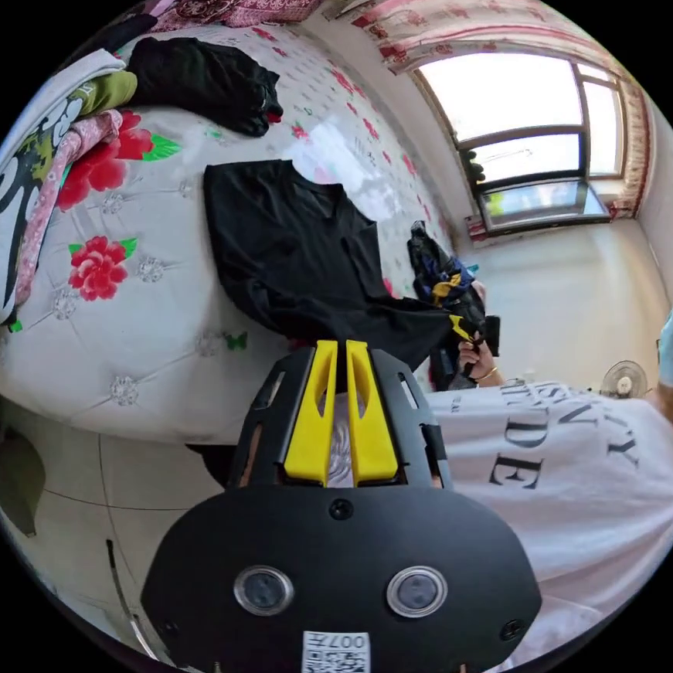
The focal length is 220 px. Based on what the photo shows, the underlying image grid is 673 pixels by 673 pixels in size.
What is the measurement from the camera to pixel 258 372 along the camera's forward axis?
32.2 centimetres

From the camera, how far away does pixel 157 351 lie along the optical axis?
213 mm

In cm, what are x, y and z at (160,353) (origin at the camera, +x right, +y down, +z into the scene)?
(-21.5, 1.9, 21.5)

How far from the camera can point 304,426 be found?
0.244ft

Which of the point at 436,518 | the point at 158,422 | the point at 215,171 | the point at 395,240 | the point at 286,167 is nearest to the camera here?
the point at 436,518

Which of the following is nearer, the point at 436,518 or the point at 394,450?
the point at 436,518

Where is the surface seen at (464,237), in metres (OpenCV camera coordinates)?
(1.542, -1.212, 2.207)

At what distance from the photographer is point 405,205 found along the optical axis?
39.78 inches

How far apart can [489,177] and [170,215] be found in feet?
9.710

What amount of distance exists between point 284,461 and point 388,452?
0.034 meters

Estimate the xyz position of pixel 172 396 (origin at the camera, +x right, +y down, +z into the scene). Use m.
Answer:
(-0.204, 0.073, 0.220)

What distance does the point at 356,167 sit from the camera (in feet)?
2.186

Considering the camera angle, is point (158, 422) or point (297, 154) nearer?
point (158, 422)

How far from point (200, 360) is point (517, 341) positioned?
261.7 centimetres

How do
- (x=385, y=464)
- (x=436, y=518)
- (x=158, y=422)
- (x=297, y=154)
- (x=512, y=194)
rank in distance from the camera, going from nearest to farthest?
(x=436, y=518) → (x=385, y=464) → (x=158, y=422) → (x=297, y=154) → (x=512, y=194)

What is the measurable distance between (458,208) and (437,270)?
63.99 inches

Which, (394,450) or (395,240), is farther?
(395,240)

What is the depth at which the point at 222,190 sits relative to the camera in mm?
281

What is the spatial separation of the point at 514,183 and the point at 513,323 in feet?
5.451

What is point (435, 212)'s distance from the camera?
1691 millimetres

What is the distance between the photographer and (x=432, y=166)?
5.024 ft

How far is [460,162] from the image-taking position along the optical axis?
1408mm

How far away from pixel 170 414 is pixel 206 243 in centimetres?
24.2
